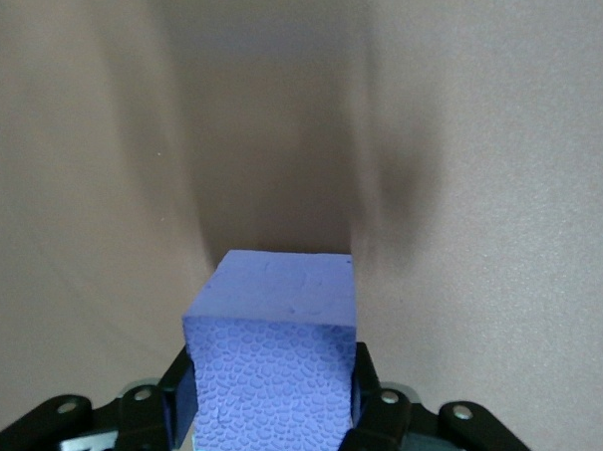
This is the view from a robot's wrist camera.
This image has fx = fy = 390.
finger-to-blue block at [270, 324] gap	5 cm
